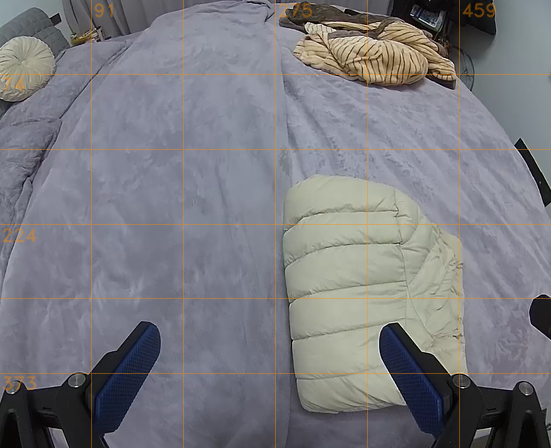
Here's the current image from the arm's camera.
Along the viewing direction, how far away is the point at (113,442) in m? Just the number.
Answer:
0.221
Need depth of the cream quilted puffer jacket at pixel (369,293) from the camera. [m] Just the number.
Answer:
0.292
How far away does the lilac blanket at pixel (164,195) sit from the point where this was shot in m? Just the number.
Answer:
0.425
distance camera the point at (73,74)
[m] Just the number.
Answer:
0.745
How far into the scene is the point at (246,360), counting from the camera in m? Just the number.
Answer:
0.305
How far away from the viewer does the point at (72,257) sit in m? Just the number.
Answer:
0.363
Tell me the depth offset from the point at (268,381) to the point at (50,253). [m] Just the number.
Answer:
0.072
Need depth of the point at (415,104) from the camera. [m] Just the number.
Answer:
0.601
